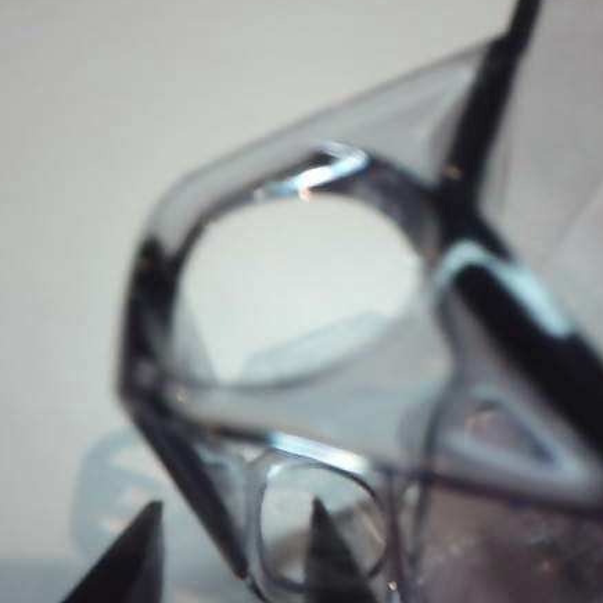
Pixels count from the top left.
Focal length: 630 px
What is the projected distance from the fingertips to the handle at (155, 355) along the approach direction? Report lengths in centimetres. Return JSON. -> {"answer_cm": 5.9}
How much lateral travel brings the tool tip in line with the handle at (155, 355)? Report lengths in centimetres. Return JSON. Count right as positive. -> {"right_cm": -2.6}
